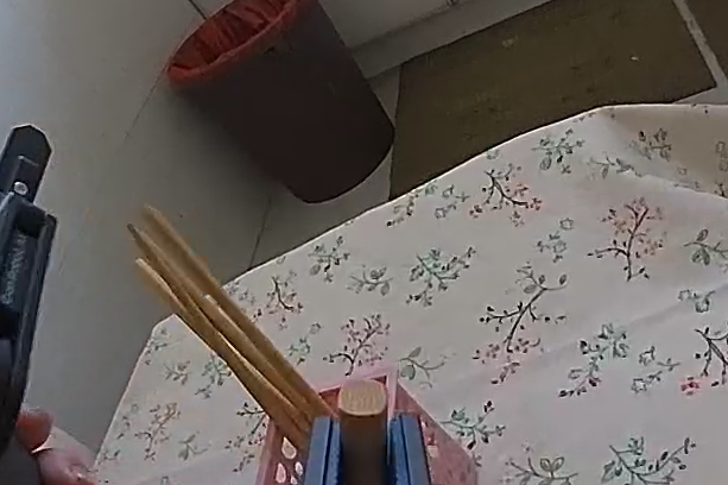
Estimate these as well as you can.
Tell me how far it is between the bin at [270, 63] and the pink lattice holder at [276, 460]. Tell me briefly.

Close to 74.0 cm.

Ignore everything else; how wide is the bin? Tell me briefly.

It measures about 21.8 cm.

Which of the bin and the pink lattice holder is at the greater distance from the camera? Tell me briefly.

The bin is deeper.

